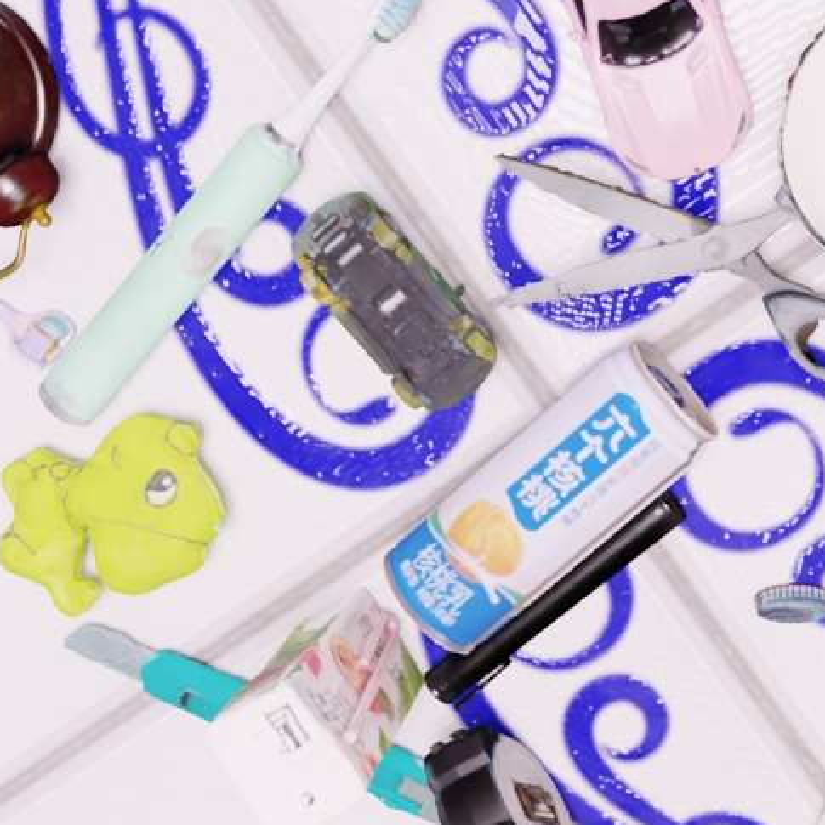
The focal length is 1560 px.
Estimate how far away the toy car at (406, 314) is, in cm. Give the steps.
Edges: (313, 210), (473, 393)
Real size ~ 9.4 cm
Size in the image = sqrt((473 - 313)**2 + (393 - 210)**2) = 243 px
Distance from the camera = focal length * real size / size in the image = 1560 * 9.4 / 243 = 60.3 cm
